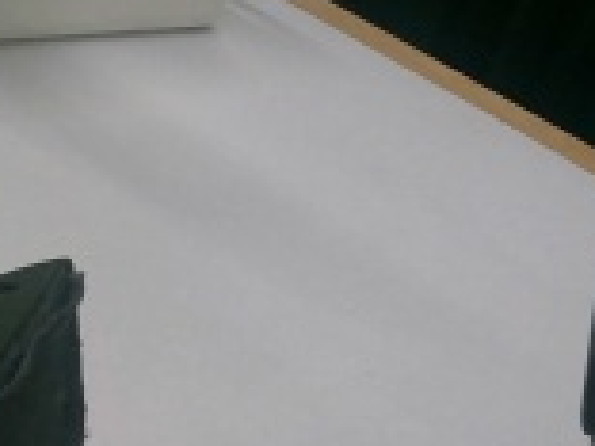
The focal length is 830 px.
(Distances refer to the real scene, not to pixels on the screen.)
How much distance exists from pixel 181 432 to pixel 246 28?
32.6 cm

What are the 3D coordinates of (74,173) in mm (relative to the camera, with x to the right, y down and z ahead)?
(-84, -19, 311)

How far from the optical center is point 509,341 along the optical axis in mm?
299

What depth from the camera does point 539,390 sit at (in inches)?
11.00

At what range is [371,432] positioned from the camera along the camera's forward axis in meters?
0.240

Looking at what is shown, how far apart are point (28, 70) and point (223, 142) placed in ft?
0.310

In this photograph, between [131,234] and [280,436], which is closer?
[280,436]

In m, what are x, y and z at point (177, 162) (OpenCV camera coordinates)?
(-0.050, -0.025, 0.341)

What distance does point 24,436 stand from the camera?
7.6 cm

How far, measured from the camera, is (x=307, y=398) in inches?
9.61

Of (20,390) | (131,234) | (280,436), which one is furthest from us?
(131,234)

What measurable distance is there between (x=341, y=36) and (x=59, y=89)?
22.1 centimetres

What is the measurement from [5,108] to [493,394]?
0.221 m

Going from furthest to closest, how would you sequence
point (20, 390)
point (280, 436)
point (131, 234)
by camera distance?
point (131, 234), point (280, 436), point (20, 390)

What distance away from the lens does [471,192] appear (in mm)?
397

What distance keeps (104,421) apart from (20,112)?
16.9 centimetres

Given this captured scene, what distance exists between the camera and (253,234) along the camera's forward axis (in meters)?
0.311

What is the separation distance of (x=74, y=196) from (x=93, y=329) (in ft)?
0.237

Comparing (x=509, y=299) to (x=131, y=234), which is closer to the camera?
(x=131, y=234)

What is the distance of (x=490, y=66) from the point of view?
164.7 cm

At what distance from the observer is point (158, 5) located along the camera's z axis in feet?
1.424

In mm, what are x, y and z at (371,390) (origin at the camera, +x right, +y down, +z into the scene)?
(23, 52, 255)
